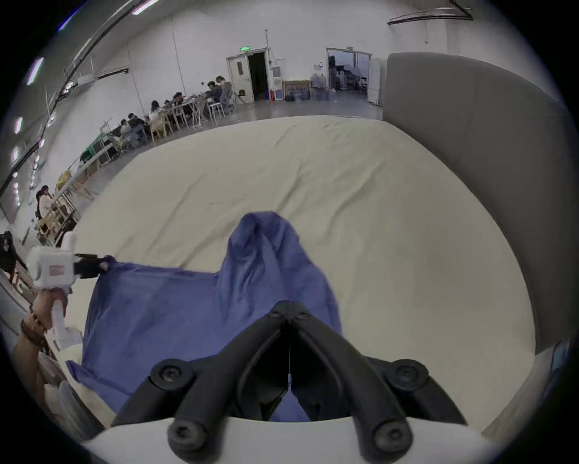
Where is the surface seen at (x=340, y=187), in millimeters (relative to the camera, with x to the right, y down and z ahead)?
(128, -112, 405)

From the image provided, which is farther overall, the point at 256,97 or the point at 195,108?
the point at 256,97

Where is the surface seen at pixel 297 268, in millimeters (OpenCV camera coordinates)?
(13, 56, 269)

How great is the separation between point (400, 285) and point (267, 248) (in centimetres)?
23.5

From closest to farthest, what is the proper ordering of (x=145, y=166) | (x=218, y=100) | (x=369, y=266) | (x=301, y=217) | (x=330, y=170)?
(x=369, y=266)
(x=301, y=217)
(x=330, y=170)
(x=145, y=166)
(x=218, y=100)

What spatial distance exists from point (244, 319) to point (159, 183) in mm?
611

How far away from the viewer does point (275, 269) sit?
26.7 cm

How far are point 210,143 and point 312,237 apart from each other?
764 mm

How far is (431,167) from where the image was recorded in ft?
1.554

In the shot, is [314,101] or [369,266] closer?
[369,266]

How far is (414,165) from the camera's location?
47.7cm

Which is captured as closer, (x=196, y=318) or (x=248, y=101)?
(x=196, y=318)

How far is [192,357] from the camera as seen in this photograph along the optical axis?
186mm

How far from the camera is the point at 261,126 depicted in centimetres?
82.9

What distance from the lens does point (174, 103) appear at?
3757mm

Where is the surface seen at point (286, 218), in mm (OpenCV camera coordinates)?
(-6, -28, 347)

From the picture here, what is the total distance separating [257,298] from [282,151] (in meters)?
0.497

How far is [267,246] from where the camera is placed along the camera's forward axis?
0.292 metres

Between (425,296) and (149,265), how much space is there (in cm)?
53.5

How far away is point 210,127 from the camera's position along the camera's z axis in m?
3.685

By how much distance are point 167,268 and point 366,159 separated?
2.043 feet

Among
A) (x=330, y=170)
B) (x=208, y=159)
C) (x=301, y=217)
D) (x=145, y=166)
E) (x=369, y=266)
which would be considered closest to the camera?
(x=369, y=266)

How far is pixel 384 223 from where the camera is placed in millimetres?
321
